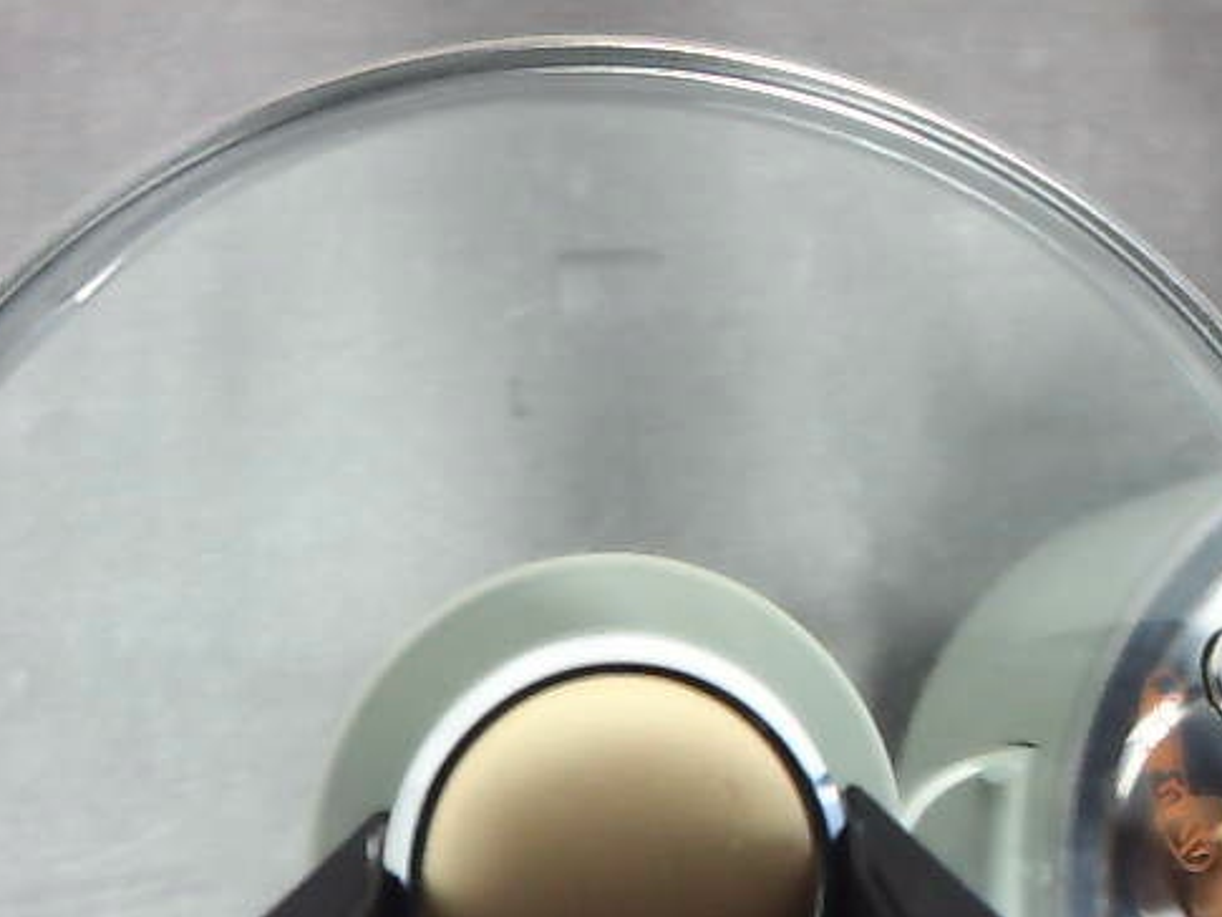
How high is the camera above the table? Around 15.5 inches.
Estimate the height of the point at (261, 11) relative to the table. Around 0.0 inches.
